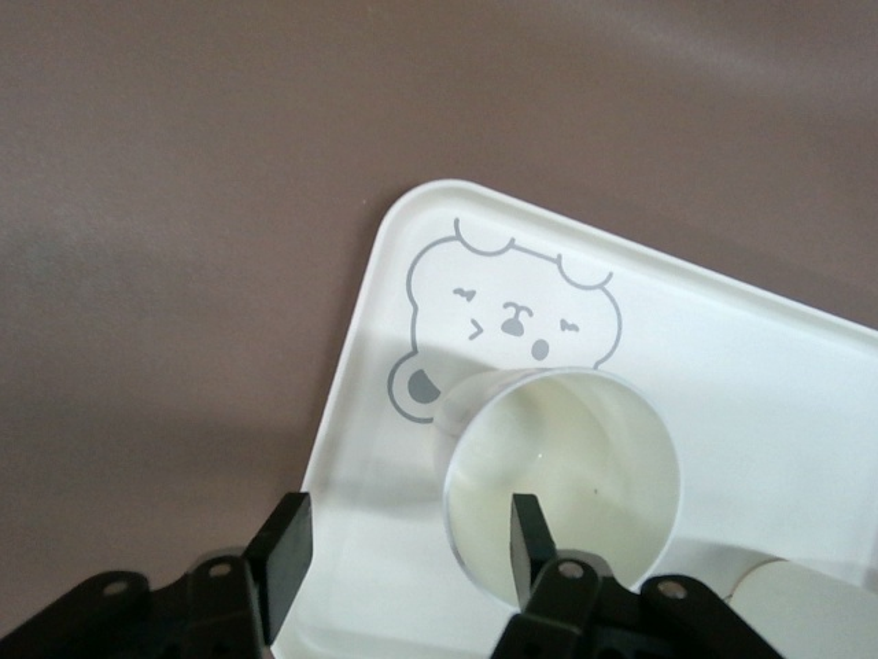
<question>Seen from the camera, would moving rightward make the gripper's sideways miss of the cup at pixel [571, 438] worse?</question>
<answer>No</answer>
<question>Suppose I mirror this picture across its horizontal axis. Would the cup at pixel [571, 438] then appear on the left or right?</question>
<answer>Right</answer>
